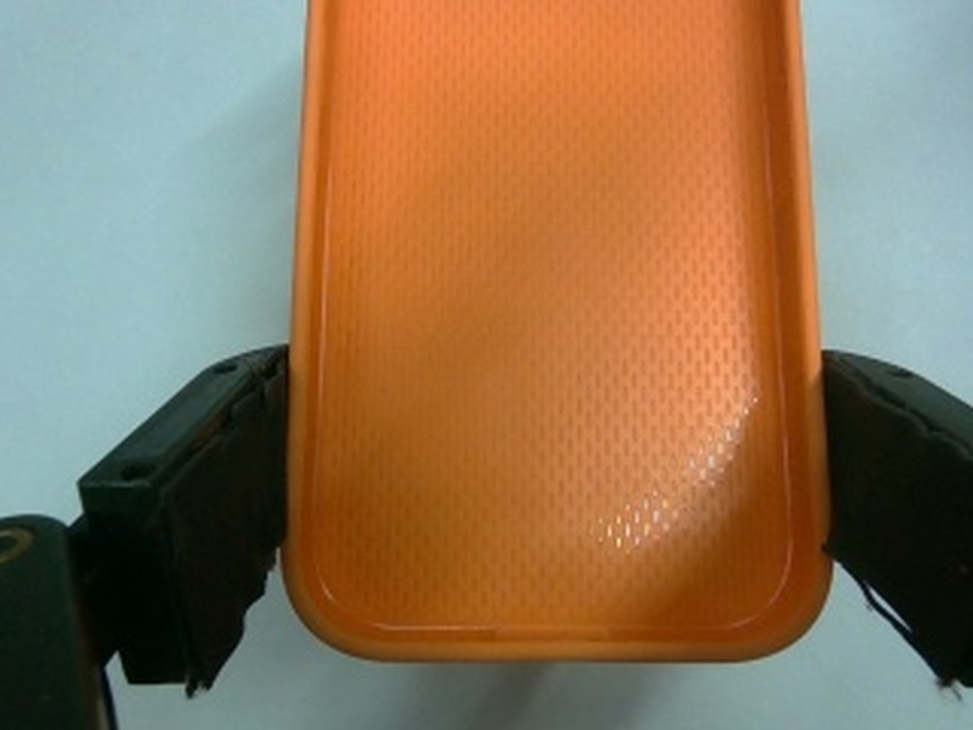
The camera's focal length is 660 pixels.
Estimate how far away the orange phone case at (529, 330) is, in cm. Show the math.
Real size: about 6.9 cm
Edge pixels: (293, 330), (816, 330)
Apparent size = 816 - 293 = 523 px
Distance from the camera = focal length * real size / apparent size = 660 * 6.9 / 523 = 8.7 cm
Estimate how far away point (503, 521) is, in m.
0.088
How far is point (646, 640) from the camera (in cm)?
8.3
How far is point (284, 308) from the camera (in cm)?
16.7
